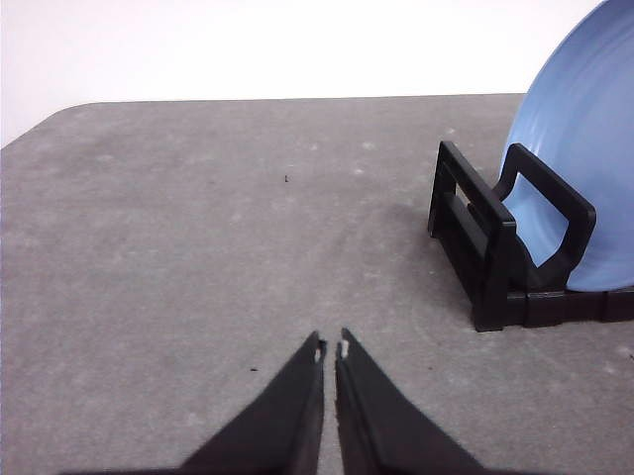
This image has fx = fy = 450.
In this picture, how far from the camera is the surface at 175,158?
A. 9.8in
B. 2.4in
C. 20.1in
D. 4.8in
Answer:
C
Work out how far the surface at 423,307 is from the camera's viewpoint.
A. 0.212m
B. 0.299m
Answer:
B
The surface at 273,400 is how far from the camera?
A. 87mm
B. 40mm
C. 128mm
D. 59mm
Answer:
A
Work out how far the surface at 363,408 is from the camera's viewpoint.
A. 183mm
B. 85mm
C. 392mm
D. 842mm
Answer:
B
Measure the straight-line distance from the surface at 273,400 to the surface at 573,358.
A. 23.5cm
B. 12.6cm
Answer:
A
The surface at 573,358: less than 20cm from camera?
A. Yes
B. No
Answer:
B
